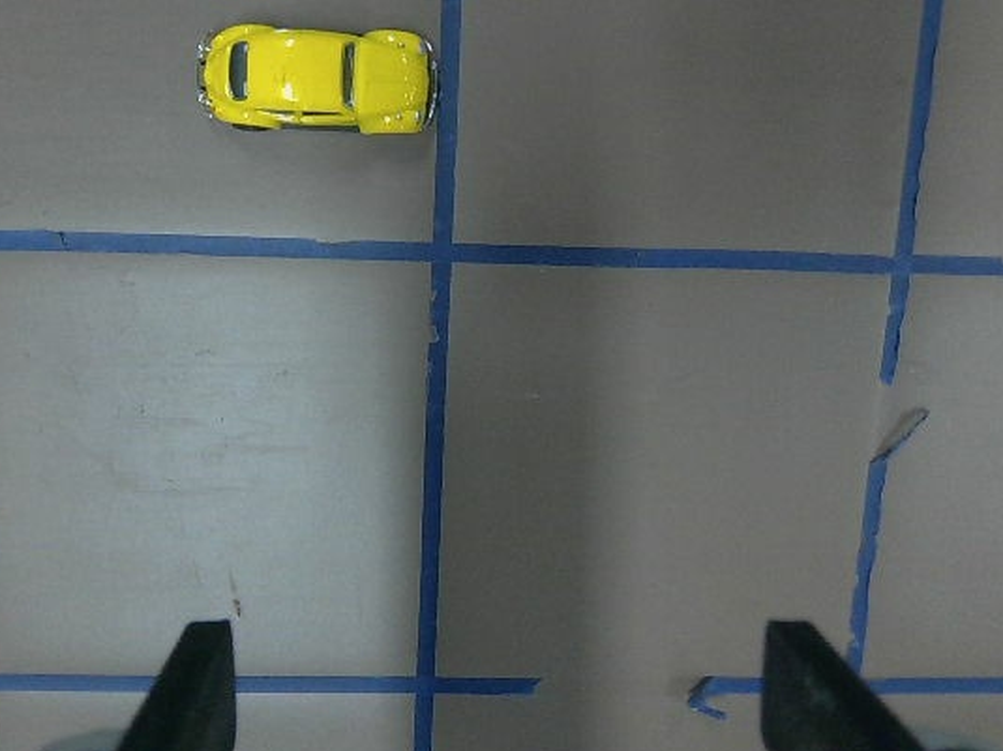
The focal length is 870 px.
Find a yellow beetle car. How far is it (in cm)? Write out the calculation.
Location: (267, 79)
Edge pixels: (197, 76), (435, 80)
Apparent size = √((435 − 197)² + (80 − 76)²) = 238 px
Physical size ≈ 11.4 cm
Distance from the camera = focal length × physical size / apparent size = 870 × 11.4 / 238 = 41.7 cm
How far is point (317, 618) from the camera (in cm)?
47.3
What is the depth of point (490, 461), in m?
0.463
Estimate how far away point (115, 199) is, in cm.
43.3
